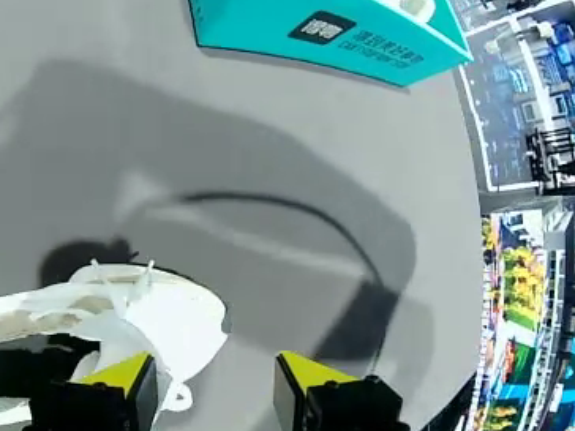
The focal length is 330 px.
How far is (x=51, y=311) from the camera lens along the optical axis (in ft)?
0.529

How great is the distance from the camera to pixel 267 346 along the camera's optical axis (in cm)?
32.1

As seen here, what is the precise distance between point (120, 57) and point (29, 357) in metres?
0.270

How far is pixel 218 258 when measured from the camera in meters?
0.297

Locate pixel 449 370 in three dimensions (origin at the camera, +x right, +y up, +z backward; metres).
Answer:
(0.341, -0.295, -0.567)

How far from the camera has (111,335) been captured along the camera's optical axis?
17.3 cm

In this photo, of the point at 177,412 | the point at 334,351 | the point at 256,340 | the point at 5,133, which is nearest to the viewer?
the point at 5,133

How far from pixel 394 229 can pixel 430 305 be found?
16.6cm

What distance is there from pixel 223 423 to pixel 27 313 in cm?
22.2

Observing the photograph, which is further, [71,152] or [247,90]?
[247,90]

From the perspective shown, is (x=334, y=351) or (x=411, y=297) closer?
(x=334, y=351)

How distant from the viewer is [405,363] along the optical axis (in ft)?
1.528

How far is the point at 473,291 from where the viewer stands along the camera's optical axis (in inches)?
24.78

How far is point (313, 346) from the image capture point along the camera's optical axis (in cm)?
35.6

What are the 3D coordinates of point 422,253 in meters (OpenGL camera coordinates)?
(0.216, -0.056, -0.500)

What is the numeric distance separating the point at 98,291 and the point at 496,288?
222.7 cm

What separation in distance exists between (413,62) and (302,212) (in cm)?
26.6

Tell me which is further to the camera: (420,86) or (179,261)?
(420,86)

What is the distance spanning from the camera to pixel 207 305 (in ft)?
0.751

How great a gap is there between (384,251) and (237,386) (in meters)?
0.256

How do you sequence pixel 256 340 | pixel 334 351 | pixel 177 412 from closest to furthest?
pixel 177 412 → pixel 256 340 → pixel 334 351

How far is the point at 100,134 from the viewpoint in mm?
241

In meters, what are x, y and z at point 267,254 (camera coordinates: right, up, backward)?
(-0.019, -0.039, -0.328)
